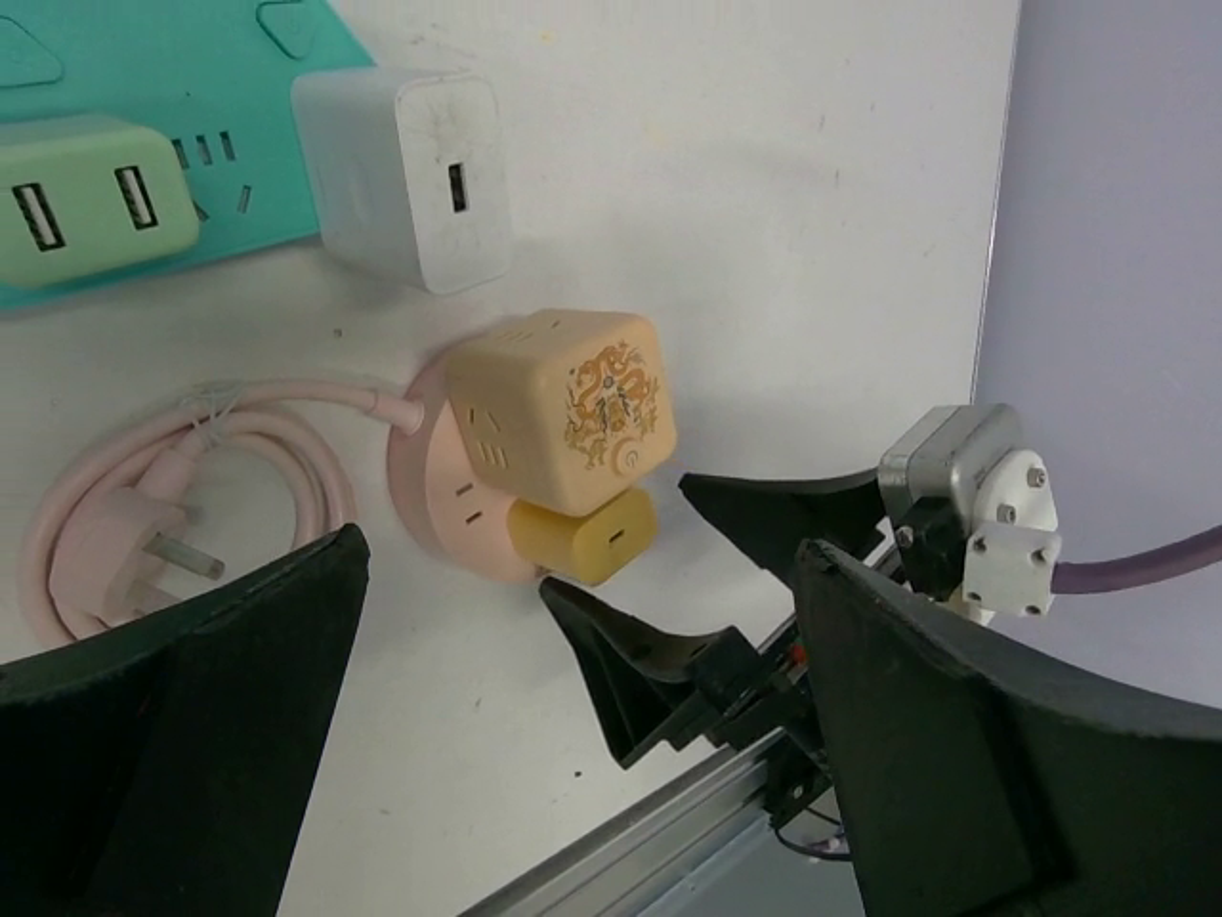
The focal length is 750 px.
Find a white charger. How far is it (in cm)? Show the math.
Position in the image: (401, 144)
Edges: (391, 69), (416, 286)
Span in the image = √((416 - 391)² + (286 - 69)²) = 218 px
True span ≈ 5.4 cm
Depth = focal length × true span / span in the image = 750 × 5.4 / 218 = 18.6 cm
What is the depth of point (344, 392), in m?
0.274
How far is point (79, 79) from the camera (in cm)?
17.5
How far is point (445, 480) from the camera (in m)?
0.280
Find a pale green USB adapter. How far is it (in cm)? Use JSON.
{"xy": [96, 199], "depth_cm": 15.0}
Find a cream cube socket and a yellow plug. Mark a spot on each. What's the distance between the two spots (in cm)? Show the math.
Cream cube socket: pixel (562, 392), depth ≈ 23.5 cm
Yellow plug: pixel (587, 549), depth ≈ 27.9 cm
Difference in the image plane ≈ 5.5 cm
Depth difference = 27.9 - 23.5 = 4.4 cm
Distance = √(difference in the image plane² + depth difference²) = √(5.5² + 4.4²) = 7.0 cm
